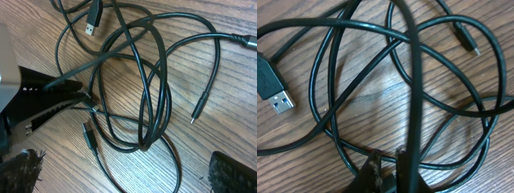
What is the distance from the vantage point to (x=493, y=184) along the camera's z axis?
0.15 metres

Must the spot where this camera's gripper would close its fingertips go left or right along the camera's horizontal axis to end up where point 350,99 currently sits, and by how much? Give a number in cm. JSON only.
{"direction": "left", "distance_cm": 3.3}

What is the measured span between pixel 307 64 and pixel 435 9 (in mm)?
127

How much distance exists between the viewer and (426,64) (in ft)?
0.52

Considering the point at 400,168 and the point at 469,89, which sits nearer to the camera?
the point at 400,168

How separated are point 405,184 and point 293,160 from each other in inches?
4.77

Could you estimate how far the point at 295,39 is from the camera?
151 mm

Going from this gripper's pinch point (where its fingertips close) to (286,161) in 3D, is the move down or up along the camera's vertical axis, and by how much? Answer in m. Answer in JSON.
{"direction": "down", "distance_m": 0.020}

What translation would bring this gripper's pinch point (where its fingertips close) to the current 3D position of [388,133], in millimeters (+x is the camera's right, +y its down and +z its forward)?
(0, -2, 56)

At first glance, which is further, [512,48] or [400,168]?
[512,48]

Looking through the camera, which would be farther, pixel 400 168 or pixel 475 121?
pixel 475 121

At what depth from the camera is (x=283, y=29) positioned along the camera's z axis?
153mm

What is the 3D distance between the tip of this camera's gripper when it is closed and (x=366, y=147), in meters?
0.06

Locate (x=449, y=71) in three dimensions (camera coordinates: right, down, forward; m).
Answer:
(0.058, -0.023, 0.158)

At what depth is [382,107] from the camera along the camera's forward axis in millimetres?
152

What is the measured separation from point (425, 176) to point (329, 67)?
0.399ft

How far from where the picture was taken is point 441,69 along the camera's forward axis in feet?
0.52

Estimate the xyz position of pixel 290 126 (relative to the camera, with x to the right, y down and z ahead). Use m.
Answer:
(-0.079, 0.025, 0.148)

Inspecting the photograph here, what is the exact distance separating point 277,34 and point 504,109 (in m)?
0.19

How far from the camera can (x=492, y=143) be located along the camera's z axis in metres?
0.15

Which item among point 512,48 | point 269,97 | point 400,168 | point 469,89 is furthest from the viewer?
point 512,48

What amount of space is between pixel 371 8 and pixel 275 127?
133 mm

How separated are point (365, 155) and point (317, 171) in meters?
0.04

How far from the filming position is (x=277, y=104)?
0.383 ft

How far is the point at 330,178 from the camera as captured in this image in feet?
0.48

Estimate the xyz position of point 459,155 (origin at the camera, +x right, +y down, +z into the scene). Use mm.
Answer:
(66, 52, 153)

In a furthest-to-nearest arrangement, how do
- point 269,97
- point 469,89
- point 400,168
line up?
point 469,89
point 269,97
point 400,168
